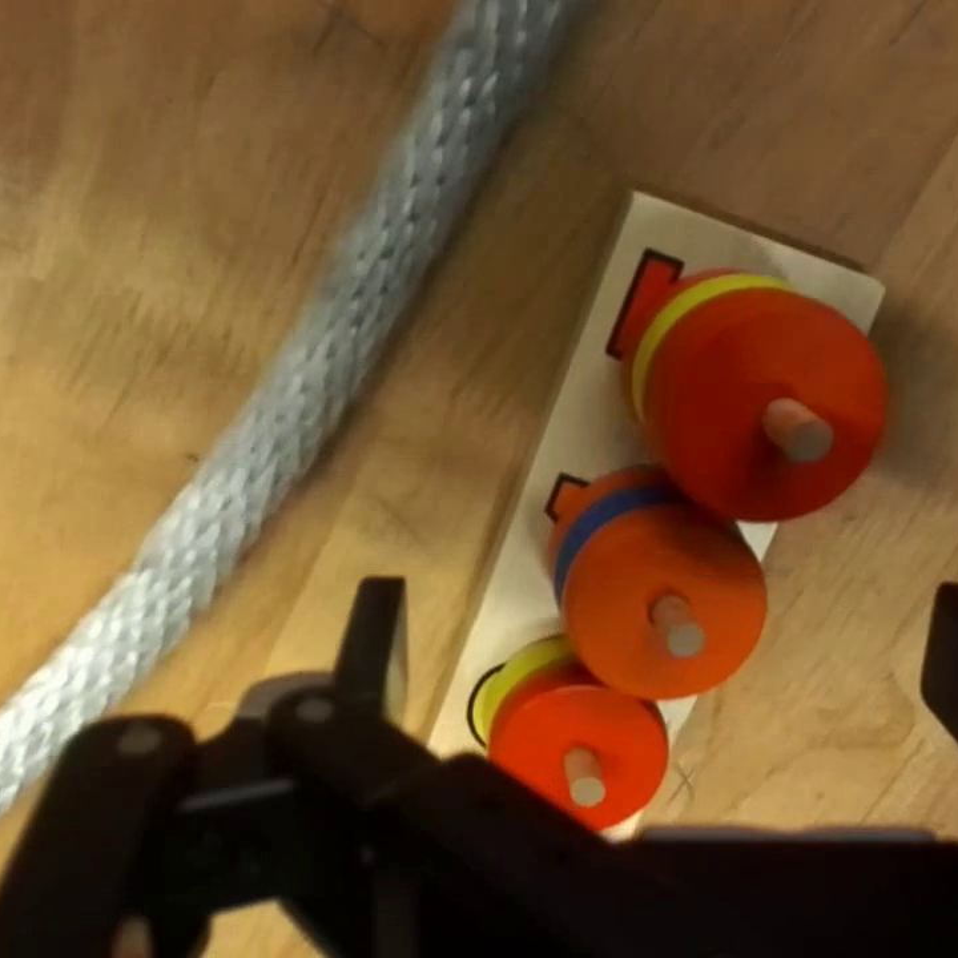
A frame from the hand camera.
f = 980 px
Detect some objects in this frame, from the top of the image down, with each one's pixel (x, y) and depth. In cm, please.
yellow object: [683, 304], 17.2 cm
wooden stacking peg toy: [759, 398], 15.4 cm
wooden stacking peg toy: [660, 595], 17.5 cm
yellow object: [490, 693], 21.3 cm
wooden stacking peg toy: [596, 752], 19.8 cm

